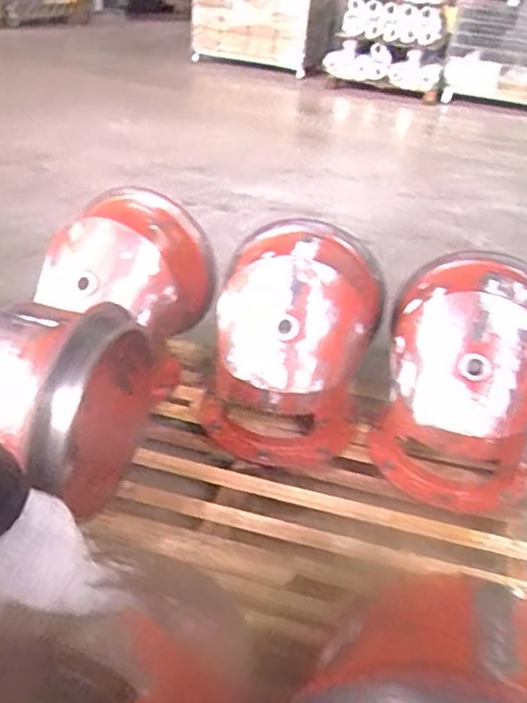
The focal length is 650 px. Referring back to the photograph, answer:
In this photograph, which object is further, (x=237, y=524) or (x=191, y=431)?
(x=191, y=431)

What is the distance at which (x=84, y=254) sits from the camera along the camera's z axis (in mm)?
1313

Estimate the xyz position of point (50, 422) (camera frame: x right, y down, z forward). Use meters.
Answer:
(-0.289, 0.096, 0.903)

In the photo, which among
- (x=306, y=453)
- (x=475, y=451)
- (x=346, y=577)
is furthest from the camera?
(x=306, y=453)

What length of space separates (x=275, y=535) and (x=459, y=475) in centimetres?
38.9

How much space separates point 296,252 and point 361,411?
1.192 feet

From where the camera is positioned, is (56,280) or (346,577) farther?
(56,280)

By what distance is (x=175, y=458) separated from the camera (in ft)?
4.068

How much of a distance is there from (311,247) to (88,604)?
87.8 centimetres

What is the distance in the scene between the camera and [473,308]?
113.9cm

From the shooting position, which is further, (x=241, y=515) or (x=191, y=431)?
(x=191, y=431)

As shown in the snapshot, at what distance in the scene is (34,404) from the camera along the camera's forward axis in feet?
2.975

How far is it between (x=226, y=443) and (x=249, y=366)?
0.185 metres

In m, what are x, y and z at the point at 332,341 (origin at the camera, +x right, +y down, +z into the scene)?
(0.133, -0.020, 1.244)

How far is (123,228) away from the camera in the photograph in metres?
1.296

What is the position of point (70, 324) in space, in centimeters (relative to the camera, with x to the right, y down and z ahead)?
(-27.9, -4.0, 95.9)

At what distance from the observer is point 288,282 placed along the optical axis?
1248 millimetres

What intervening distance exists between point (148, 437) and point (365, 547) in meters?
0.506

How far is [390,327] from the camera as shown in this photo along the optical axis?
4.269 ft

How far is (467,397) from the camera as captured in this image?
1.129m

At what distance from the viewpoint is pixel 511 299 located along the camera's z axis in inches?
46.09

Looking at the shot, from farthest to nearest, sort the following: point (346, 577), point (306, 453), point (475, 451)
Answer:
point (306, 453), point (475, 451), point (346, 577)

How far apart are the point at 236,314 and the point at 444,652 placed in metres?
0.830
